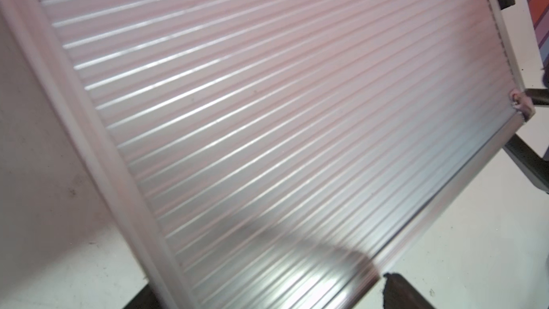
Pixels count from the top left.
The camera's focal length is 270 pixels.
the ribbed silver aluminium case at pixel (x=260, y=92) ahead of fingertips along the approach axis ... 0.9 inches
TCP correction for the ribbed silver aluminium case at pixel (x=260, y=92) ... 0.1 inches left, then 2.4 inches up
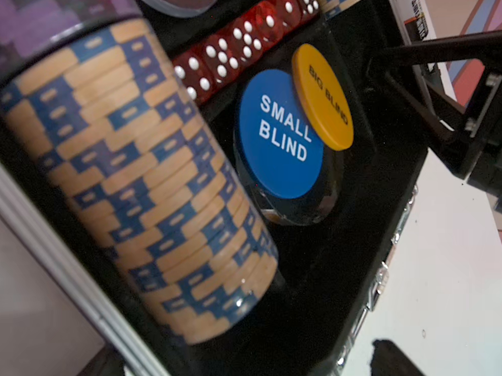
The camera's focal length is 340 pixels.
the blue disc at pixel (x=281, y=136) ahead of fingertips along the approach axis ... 2.5 inches
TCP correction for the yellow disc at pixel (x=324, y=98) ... 1.5 inches right, then 1.8 inches up
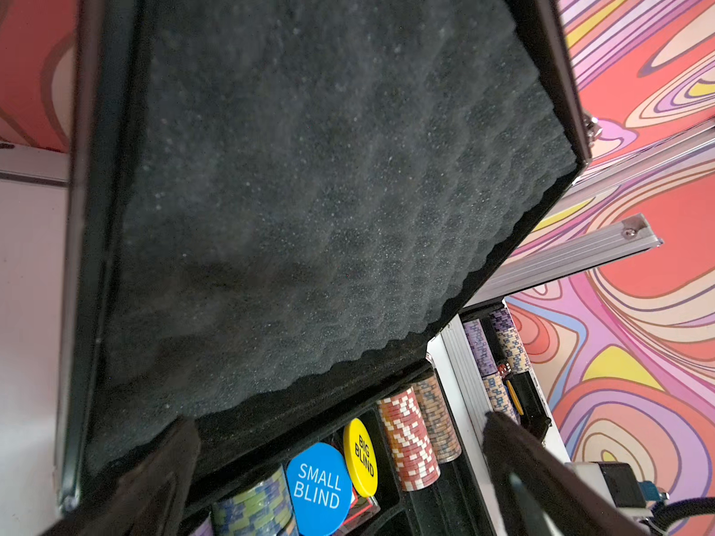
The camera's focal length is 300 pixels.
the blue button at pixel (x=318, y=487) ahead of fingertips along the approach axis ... 2.1 inches
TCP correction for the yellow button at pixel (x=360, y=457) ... 0.8 inches right, then 5.4 inches down
